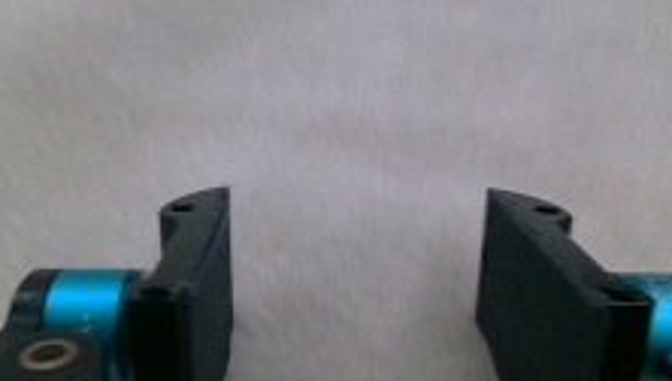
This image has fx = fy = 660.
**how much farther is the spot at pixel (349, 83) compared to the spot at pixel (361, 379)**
Just about 3.5 cm.

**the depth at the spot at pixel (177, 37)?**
Roughly 14.7 cm from the viewpoint.

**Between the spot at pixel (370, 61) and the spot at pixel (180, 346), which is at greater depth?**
The spot at pixel (370, 61).

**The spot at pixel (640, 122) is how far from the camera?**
14.7 cm or so.

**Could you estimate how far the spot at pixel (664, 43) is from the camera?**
The spot at pixel (664, 43) sits about 16.1 cm away.

